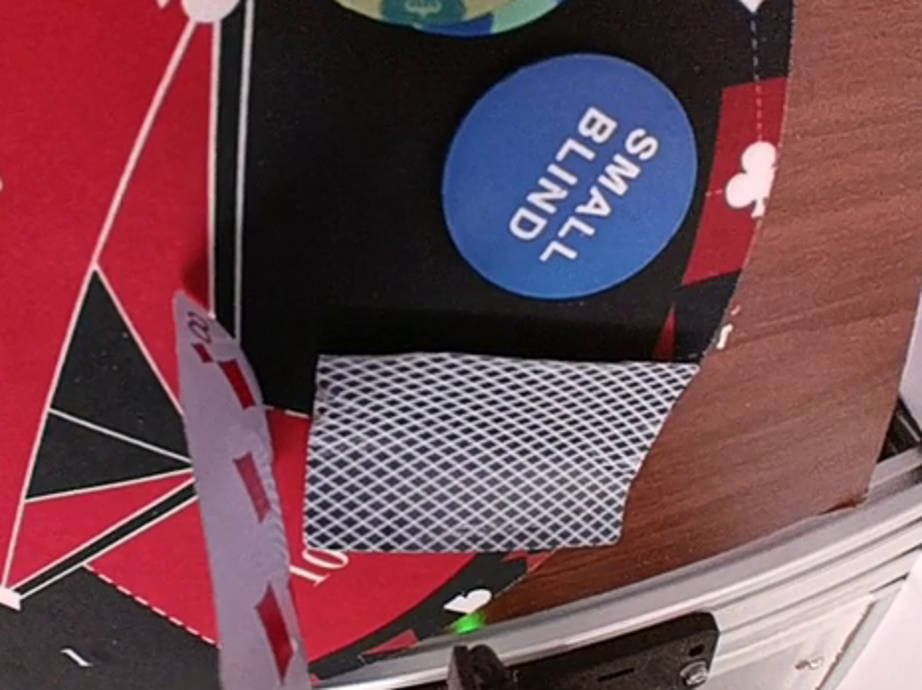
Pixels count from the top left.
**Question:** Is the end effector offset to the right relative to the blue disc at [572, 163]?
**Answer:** no

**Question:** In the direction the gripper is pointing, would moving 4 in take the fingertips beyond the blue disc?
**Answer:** yes

